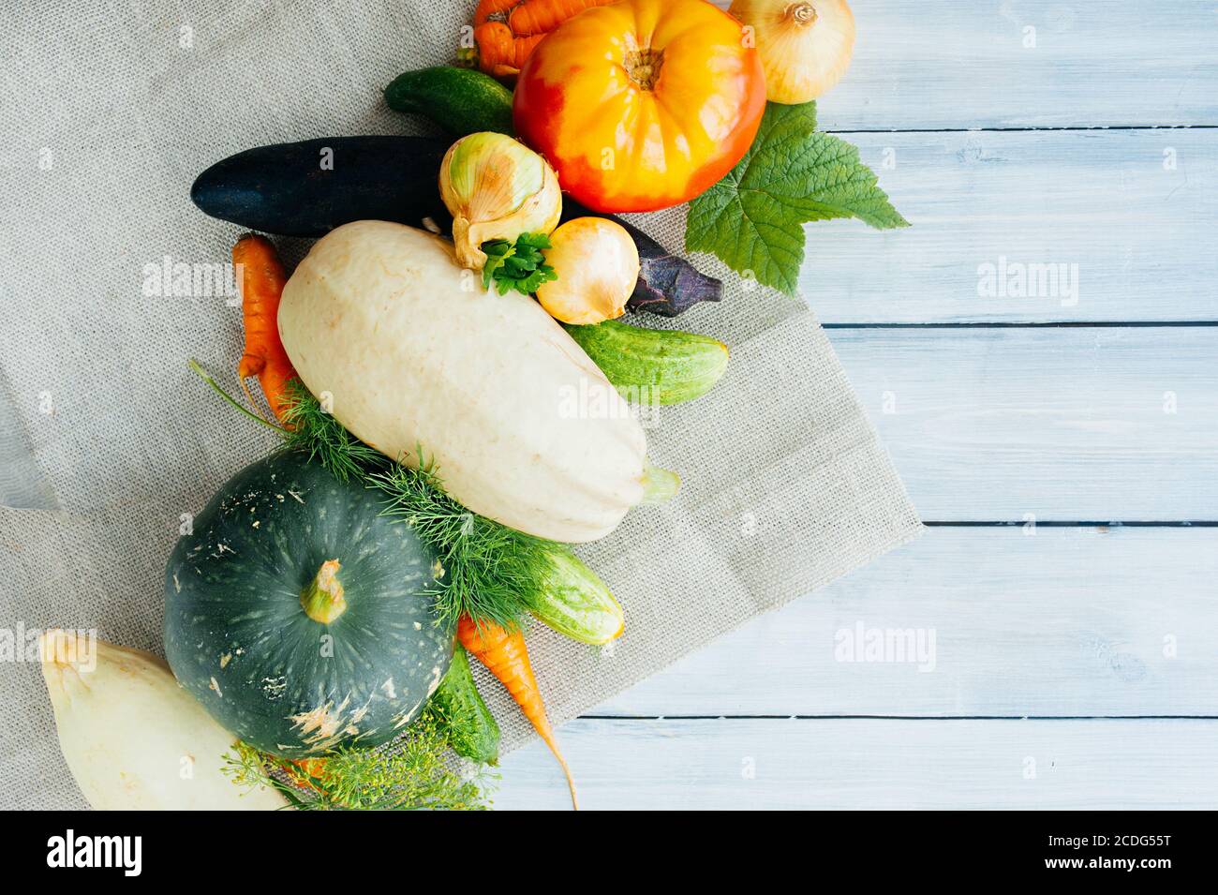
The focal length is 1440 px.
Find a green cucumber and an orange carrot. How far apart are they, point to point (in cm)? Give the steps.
Green cucumber: at (653, 361), depth: about 80.4 cm
Orange carrot: at (512, 676), depth: about 83.2 cm
Offset across the image: about 19.8 cm
Depth offset = 83.2 - 80.4 = 2.8 cm
Total distance = sqrt(offset across the image^2 + depth offset^2) = sqrt(19.8^2 + 2.8^2) = 20.0 cm
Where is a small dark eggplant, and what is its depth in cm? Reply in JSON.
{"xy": [394, 195], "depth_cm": 80.1}
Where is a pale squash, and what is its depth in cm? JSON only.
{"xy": [462, 381], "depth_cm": 74.7}
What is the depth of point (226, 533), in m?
0.762
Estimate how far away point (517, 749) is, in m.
0.860
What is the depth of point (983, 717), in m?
0.895
